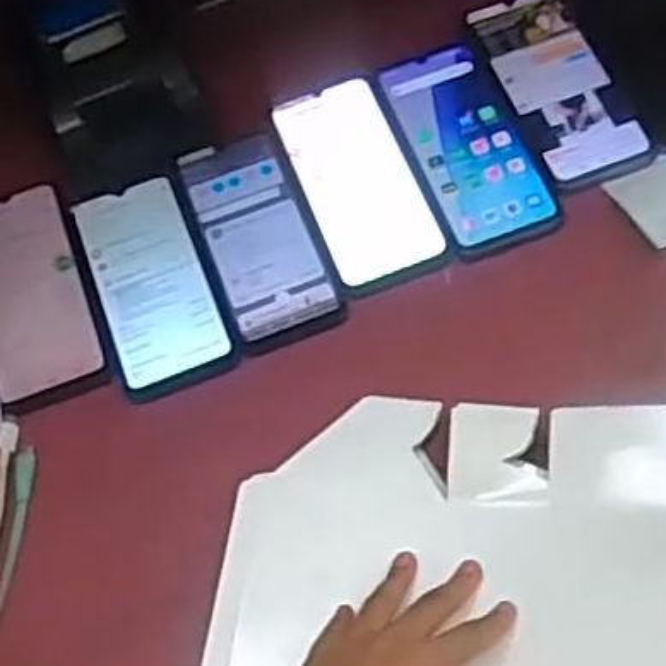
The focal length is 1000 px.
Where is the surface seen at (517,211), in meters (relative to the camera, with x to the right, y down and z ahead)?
(0.125, -0.082, 0.672)

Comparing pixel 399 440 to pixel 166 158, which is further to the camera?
pixel 166 158

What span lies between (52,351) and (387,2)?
15.54 inches

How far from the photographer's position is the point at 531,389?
0.63 meters

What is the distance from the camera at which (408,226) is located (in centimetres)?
67.8

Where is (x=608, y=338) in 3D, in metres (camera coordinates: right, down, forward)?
(0.177, 0.003, 0.634)

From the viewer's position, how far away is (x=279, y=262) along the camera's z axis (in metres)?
0.67

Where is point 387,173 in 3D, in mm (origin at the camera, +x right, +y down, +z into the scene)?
(38, -111, 699)

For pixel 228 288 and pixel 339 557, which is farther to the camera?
pixel 228 288

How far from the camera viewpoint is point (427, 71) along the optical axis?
73.8 cm

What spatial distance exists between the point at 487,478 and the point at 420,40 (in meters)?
0.41

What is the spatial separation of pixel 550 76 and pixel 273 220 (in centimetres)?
22.8

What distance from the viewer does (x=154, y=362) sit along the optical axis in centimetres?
64.9

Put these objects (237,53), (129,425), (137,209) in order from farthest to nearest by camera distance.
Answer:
(237,53) > (137,209) > (129,425)

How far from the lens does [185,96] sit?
0.71 metres

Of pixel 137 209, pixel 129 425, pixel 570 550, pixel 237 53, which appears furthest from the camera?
pixel 237 53

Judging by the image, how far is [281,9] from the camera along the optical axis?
2.660ft

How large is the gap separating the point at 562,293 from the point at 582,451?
12.1cm

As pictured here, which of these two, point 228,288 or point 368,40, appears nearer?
point 228,288

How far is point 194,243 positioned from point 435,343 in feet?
0.58

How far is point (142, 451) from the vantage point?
62.7 cm

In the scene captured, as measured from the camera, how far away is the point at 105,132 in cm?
69.7

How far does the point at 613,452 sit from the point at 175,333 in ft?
0.94
